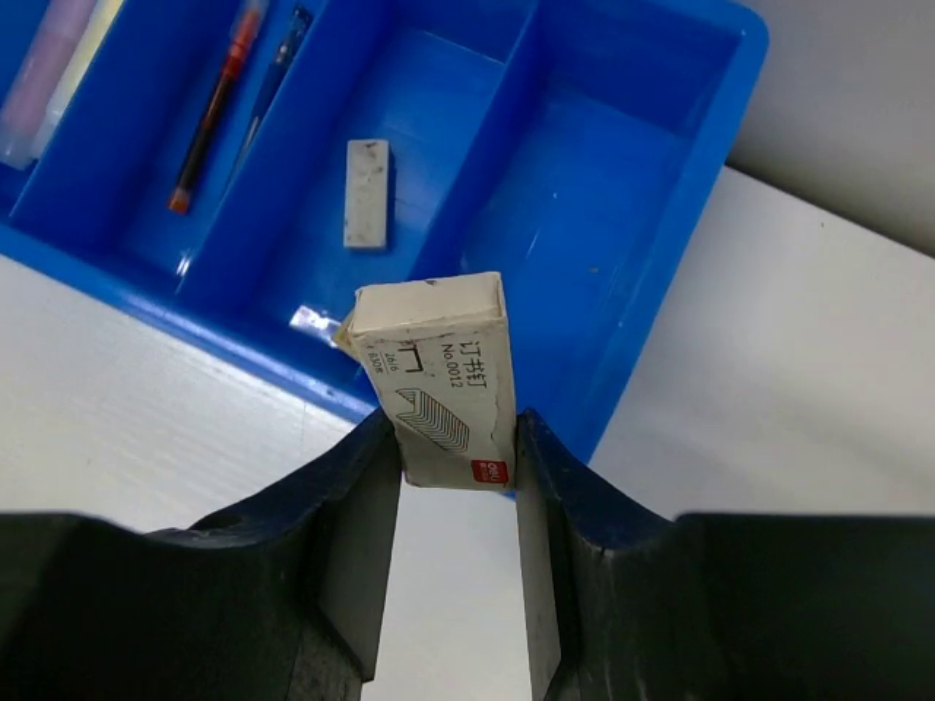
What width must the gripper clear to close on the white printed eraser located at column 368, row 154? Tell me briefly.
Somewhere near 2.1 centimetres.
Please tell me how long the white printed eraser located at column 368, row 154 is. Answer in a sentence.
It's 5.4 centimetres long.
What's the depth to the blue tray located at column 560, row 132? Answer in a sentence.
The camera is 29.0 centimetres from the blue tray located at column 560, row 132.
Find the depth of the white printed eraser located at column 368, row 154. Answer in a sentence.
I'd estimate 27.9 centimetres.
